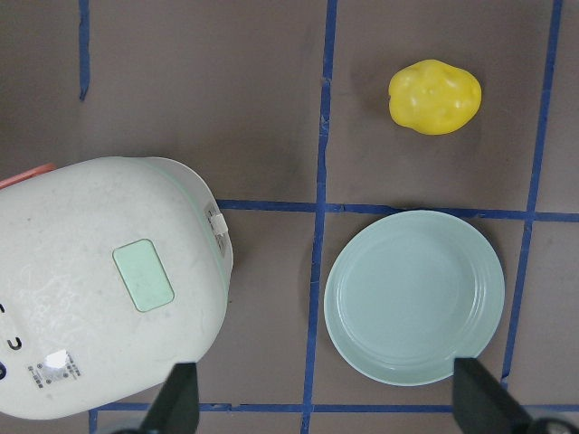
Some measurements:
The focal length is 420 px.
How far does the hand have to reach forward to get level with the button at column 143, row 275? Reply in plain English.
Along the gripper's pointing direction, the button at column 143, row 275 lies ahead of the fingertips by 4.3 inches.
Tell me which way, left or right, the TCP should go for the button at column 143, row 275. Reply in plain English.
Compared with the jaws, the button at column 143, row 275 is off to the left.
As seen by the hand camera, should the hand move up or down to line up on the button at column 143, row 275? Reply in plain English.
In the camera picture, the jaws need to travel toward the button at column 143, row 275 by going up.
